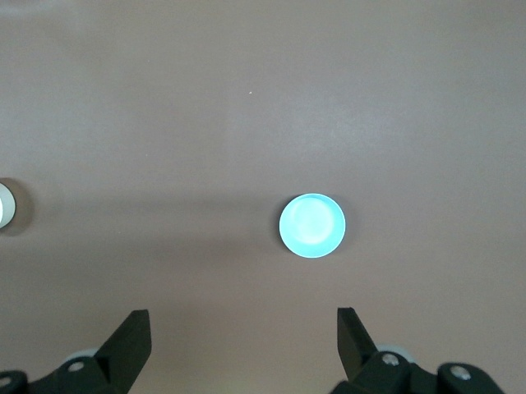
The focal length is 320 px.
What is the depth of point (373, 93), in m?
0.59
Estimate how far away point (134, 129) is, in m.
0.62
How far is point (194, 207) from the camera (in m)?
0.63
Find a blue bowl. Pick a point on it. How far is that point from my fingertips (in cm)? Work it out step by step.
Where the fingertips would meet: at (244, 313), depth ~ 16.4 cm
Blue bowl: at (313, 219), depth ~ 61.4 cm
Ahead = object depth - fingertip depth = 61.4 - 16.4 = 45.0 cm
Right of the fingertips ~ 10.4 cm
Down from the fingertips ~ -1.9 cm
Total distance = sqrt(ahead**2 + right**2 + down**2) = sqrt(45.0**2 + 10.4**2 + (-1.9)**2) = 46.2 cm
